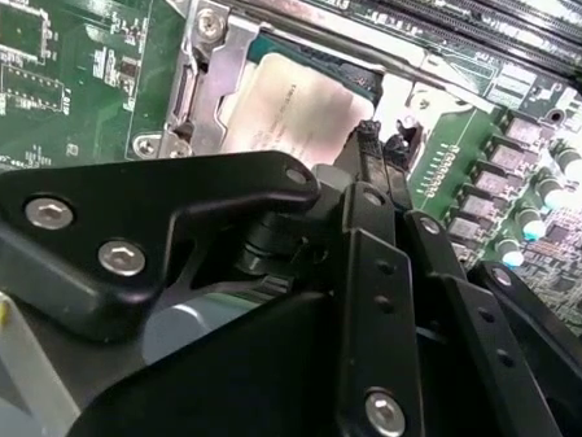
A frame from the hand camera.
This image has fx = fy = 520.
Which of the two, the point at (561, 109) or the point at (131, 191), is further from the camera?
the point at (561, 109)

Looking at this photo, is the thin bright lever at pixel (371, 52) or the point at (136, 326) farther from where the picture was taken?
the thin bright lever at pixel (371, 52)

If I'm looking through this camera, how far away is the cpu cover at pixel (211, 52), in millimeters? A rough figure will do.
157 millimeters

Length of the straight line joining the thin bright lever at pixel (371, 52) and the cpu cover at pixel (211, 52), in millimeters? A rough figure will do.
49 millimeters

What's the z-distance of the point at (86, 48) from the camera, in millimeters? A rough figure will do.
166 millimeters

